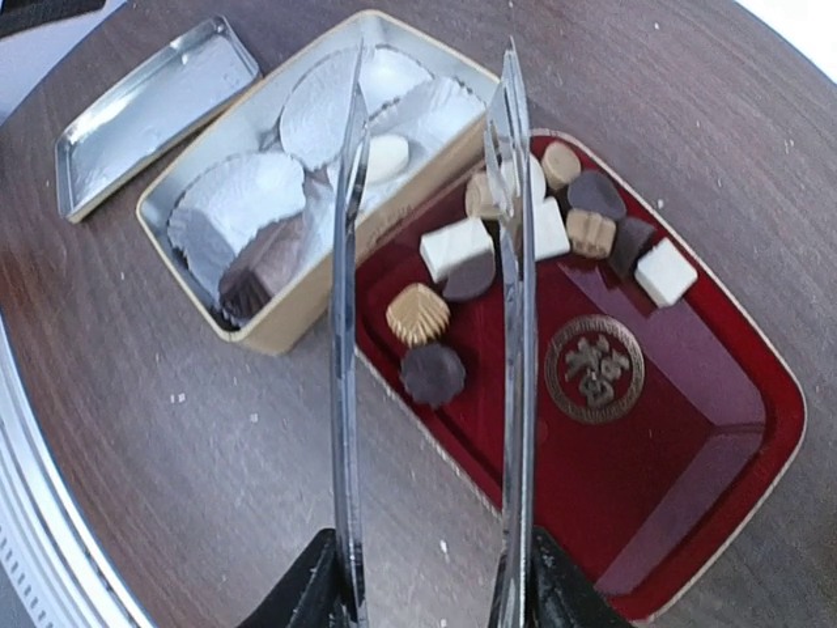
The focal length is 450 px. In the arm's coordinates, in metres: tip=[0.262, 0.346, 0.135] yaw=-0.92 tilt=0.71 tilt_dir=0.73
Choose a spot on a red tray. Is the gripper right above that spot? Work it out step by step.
Red tray: pixel (646, 491)
Where the gripper would land: (449, 491)
Offset right in the image ≈ 0.103 m
Offset up in the image ≈ -0.008 m
Image right, in the arm's axes = (cos(yaw), sin(yaw)) = (cos(-0.92), sin(-0.92)) = (0.606, -0.796)
Image up, in the arm's axes = (-sin(yaw), cos(yaw)) = (0.796, 0.606)
Move = offset right * image right + offset up * image up = 0.103 * (0.606, -0.796) + (-0.008) * (0.796, 0.606) = (0.056, -0.087) m
New position = tip + move = (0.262, 0.346) + (0.056, -0.087) = (0.318, 0.259) m
Length of the move = sqrt(0.056^2 + (-0.087)^2) = 0.103 m
Lined up (within 0.02 m)? 0.103 >= 0.02, so no
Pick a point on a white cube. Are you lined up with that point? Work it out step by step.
White cube: pixel (663, 274)
Where the gripper would land: (449, 491)
Offset right in the image ≈ 0.115 m
Offset up in the image ≈ 0.102 m
Image right, in the arm's axes = (cos(yaw), sin(yaw)) = (cos(-0.92), sin(-0.92)) = (0.606, -0.796)
Image up, in the arm's axes = (-sin(yaw), cos(yaw)) = (0.796, 0.606)
Move = offset right * image right + offset up * image up = 0.115 * (0.606, -0.796) + 0.102 * (0.796, 0.606) = (0.151, -0.030) m
New position = tip + move = (0.262, 0.346) + (0.151, -0.030) = (0.413, 0.316) m
Length of the move = sqrt(0.151^2 + (-0.030)^2) = 0.154 m
Lined up (within 0.02 m)? 0.154 >= 0.02, so no
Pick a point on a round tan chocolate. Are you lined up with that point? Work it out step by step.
Round tan chocolate: pixel (416, 313)
Where the gripper would land: (449, 491)
Offset right in the image ≈ -0.013 m
Offset up in the image ≈ 0.087 m
Image right, in the arm's axes = (cos(yaw), sin(yaw)) = (cos(-0.92), sin(-0.92)) = (0.606, -0.796)
Image up, in the arm's axes = (-sin(yaw), cos(yaw)) = (0.796, 0.606)
Move = offset right * image right + offset up * image up = -0.013 * (0.606, -0.796) + 0.087 * (0.796, 0.606) = (0.061, 0.063) m
New position = tip + move = (0.262, 0.346) + (0.061, 0.063) = (0.323, 0.409) m
Length of the move = sqrt(0.061^2 + 0.063^2) = 0.088 m
Lined up (within 0.02 m)? 0.088 >= 0.02, so no
